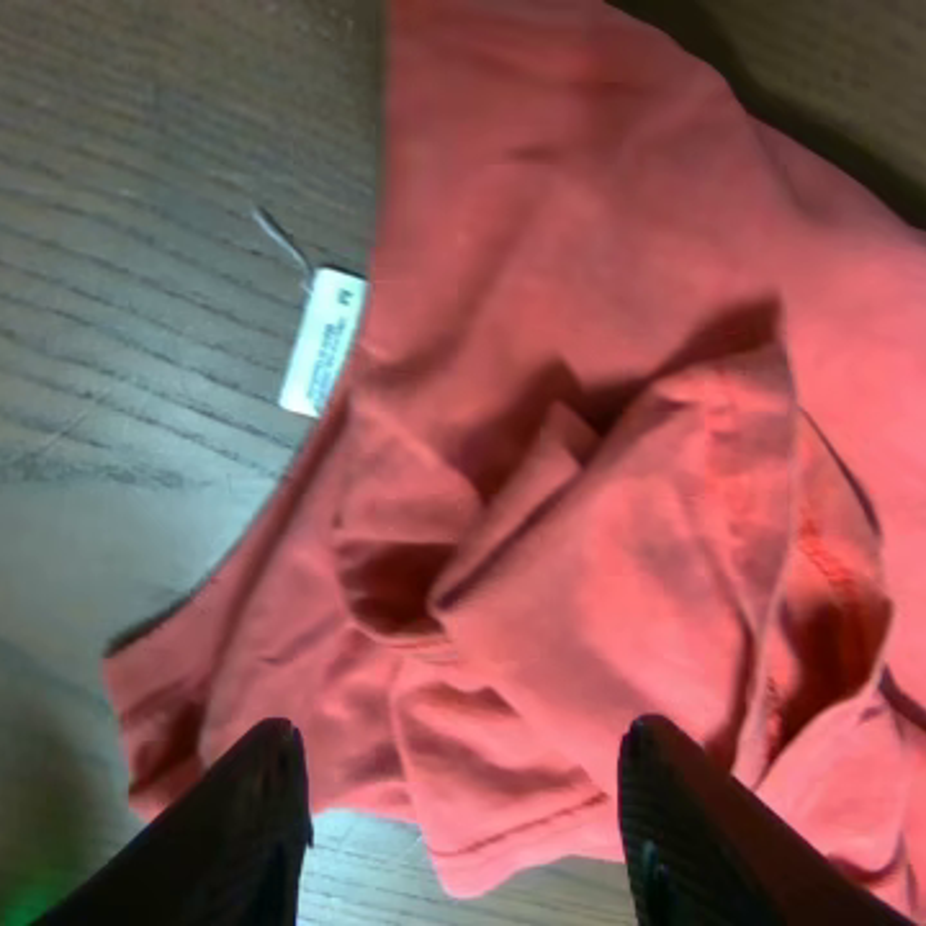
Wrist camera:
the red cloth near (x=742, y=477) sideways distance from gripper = 6.1 centimeters right
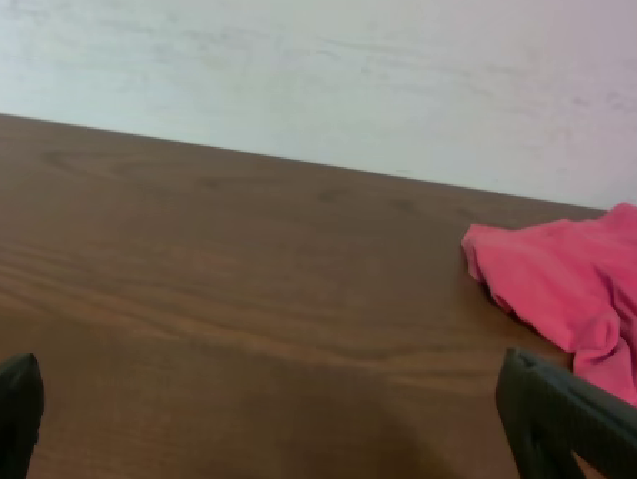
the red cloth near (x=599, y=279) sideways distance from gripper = 30.3 centimeters right
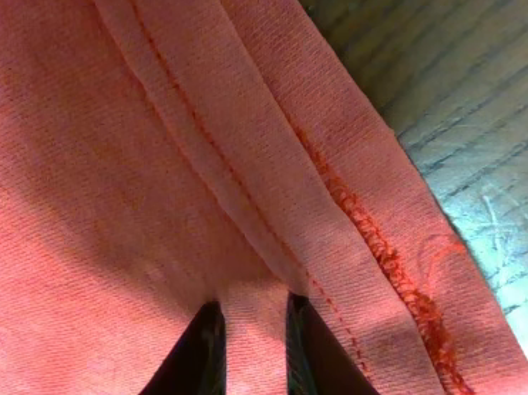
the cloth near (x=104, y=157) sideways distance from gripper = 2.7 centimeters left
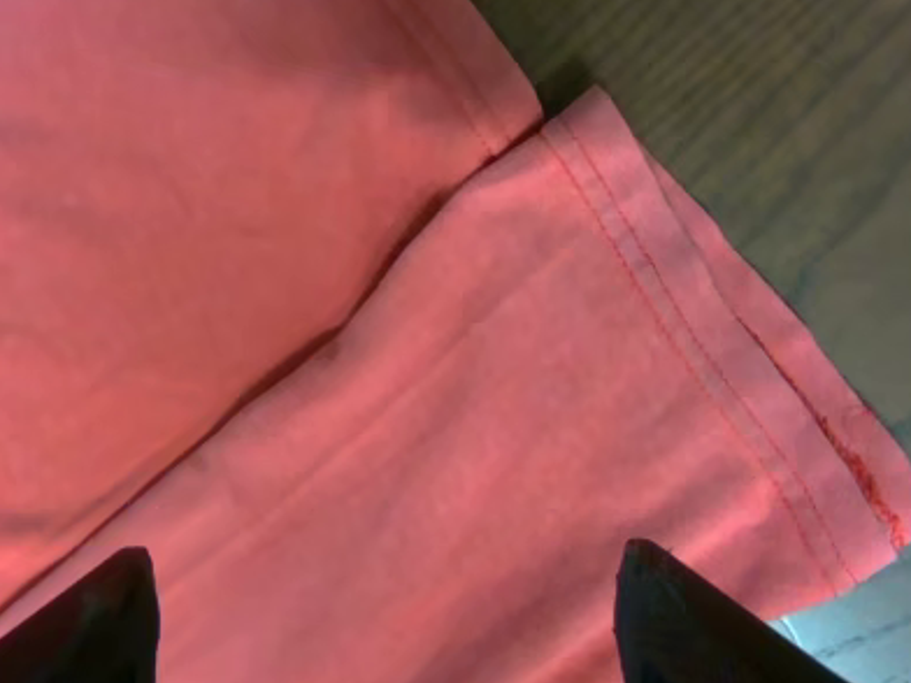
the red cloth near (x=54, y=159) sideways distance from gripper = 10.5 centimeters left
